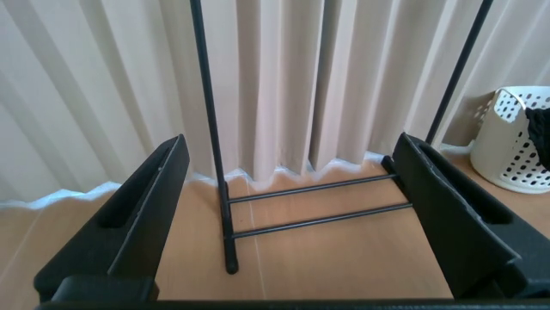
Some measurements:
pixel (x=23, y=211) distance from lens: 117 centimeters
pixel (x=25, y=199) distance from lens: 118 centimeters
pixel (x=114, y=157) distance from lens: 111 centimeters
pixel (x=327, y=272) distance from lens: 93 centimeters
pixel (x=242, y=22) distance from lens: 85 centimeters
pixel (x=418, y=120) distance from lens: 129 centimeters
